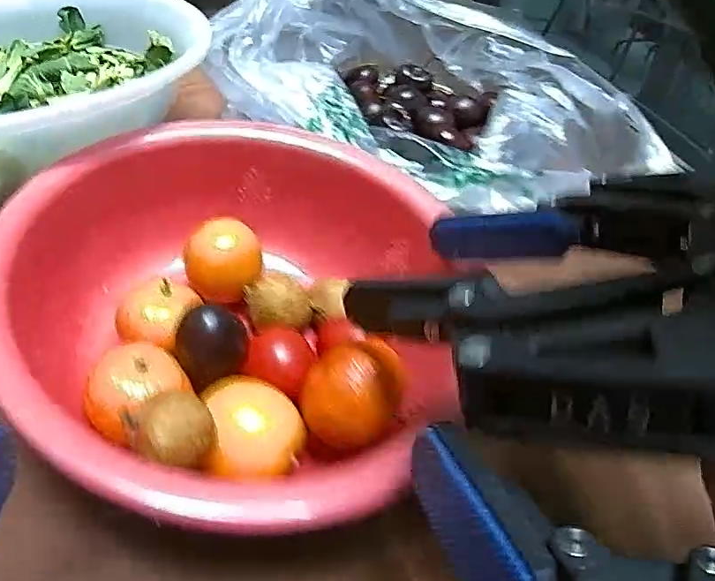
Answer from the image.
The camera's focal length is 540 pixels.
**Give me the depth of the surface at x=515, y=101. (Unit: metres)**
0.333 m.

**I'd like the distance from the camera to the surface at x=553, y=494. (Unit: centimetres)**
21.8 cm.

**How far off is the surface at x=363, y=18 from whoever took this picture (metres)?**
0.337 m.

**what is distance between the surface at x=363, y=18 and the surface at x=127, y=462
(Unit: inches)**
12.5 in.

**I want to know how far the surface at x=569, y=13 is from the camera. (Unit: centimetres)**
242.0 cm.

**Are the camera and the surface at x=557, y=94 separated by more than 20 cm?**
Yes.

